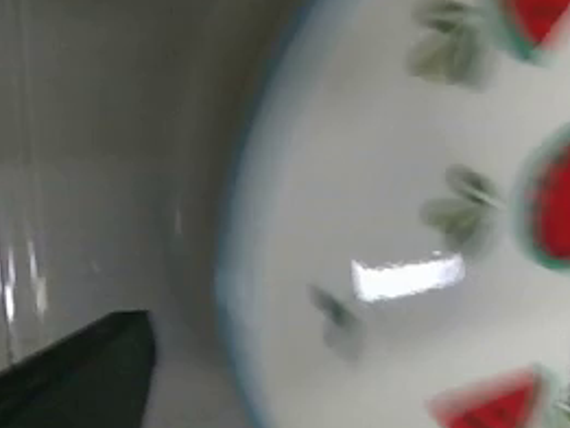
Q: Depth comparison between the spot at (123, 335) and the spot at (311, 215): which is farther? Tell me briefly.
A: The spot at (311, 215) is deeper.
Q: What depth does the camera see the spot at (429, 247) at (centimetres)? Tell me briefly.
A: About 20.4cm.
Q: how far apart the spot at (311, 215) and the spot at (123, 335)
Give it in centimetres. Tell me briefly.
A: Roughly 6.7cm.
Q: How far away does the spot at (457, 112) sit from the point where this was shot (centimetres)? Tell me briefly.
A: Somewhere near 19.2cm.
